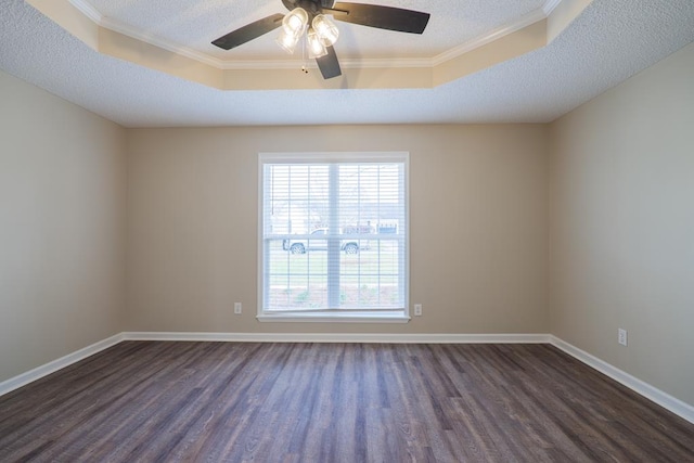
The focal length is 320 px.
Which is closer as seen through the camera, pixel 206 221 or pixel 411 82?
pixel 411 82

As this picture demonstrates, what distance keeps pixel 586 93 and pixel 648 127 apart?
641 millimetres

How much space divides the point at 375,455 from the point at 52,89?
3.76 metres

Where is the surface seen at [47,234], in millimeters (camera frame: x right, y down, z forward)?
(-2601, 28, 2809)

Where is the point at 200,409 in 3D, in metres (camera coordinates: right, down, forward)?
(-1.03, 1.25, 2.27)

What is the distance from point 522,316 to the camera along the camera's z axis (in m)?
3.63

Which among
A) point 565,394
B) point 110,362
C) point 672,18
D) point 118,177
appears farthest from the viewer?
point 118,177

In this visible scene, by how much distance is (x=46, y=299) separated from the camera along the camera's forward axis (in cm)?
279

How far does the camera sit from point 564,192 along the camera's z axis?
340 centimetres

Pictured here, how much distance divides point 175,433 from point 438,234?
116 inches

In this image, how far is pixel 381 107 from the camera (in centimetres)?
319

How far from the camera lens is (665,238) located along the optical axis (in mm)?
2309

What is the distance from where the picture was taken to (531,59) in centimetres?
233

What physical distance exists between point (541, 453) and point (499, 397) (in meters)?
0.61

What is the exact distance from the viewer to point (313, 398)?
2.42m

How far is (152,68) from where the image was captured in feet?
8.09

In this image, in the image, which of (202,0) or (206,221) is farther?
(206,221)

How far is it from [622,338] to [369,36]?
10.4 feet

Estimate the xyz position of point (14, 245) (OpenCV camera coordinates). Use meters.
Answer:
(-2.61, 0.11, 2.55)

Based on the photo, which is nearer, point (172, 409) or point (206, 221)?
point (172, 409)

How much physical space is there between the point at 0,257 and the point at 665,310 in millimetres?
4913

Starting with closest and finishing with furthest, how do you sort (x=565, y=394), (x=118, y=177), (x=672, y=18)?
1. (x=672, y=18)
2. (x=565, y=394)
3. (x=118, y=177)

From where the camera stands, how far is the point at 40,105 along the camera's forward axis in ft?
9.01
